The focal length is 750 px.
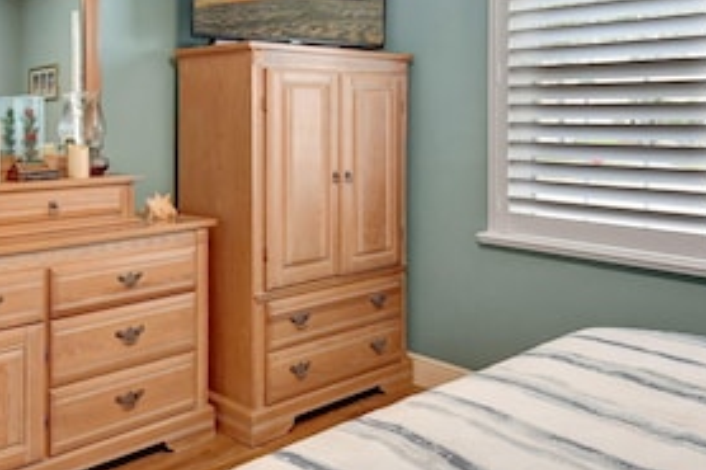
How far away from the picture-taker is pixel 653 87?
278 cm

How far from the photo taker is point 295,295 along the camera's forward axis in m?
3.25

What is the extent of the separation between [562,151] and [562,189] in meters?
0.16

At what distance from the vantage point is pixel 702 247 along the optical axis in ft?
8.99

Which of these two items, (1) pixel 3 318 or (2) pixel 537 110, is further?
(2) pixel 537 110

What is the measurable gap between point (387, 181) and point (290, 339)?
2.82ft

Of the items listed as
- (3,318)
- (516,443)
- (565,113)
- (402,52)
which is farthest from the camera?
(402,52)

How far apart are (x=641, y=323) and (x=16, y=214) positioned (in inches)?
93.1

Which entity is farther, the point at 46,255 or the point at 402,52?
the point at 402,52

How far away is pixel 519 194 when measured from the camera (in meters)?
3.24

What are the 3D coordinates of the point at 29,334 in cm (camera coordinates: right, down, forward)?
(-109, 32, 255)

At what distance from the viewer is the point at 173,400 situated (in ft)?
9.89

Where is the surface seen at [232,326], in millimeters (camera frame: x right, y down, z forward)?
(-510, 372, 3201)

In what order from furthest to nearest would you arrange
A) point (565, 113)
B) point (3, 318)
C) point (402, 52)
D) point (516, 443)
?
point (402, 52) > point (565, 113) > point (3, 318) > point (516, 443)

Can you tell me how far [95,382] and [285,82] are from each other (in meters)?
1.36

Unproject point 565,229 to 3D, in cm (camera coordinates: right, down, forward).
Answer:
(87, -3, 311)

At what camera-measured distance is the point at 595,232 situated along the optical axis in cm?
303

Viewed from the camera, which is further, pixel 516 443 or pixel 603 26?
pixel 603 26

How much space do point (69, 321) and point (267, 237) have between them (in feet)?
2.73

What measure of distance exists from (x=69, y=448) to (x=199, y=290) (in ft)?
2.38

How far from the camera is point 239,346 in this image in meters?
3.17

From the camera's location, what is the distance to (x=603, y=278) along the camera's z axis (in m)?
3.03

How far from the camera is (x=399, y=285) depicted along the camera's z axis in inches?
145
